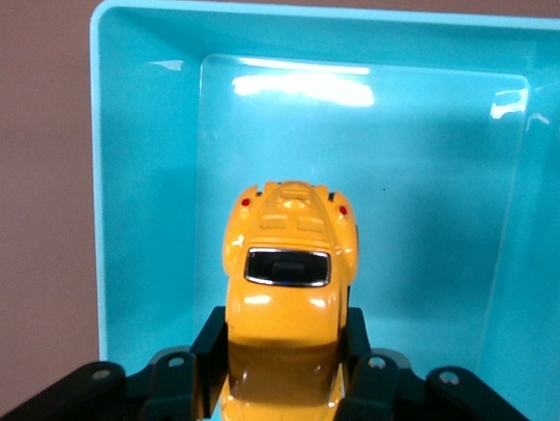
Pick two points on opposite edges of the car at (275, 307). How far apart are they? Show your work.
True size ~ 4.0 cm
Opposite edges: (226, 307), (347, 309)
Size in the image = sqrt((347 - 226)**2 + (309 - 307)**2) = 121 px
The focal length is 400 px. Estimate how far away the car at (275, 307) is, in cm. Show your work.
Distance = focal length * true size / size in the image = 400 * 4.0 / 121 = 13.2 cm
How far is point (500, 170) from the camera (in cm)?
26.3
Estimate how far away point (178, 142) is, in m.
0.267
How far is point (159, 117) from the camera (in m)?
0.243
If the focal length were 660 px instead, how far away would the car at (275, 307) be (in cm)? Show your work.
Distance = focal length * true size / size in the image = 660 * 4.0 / 121 = 21.8 cm
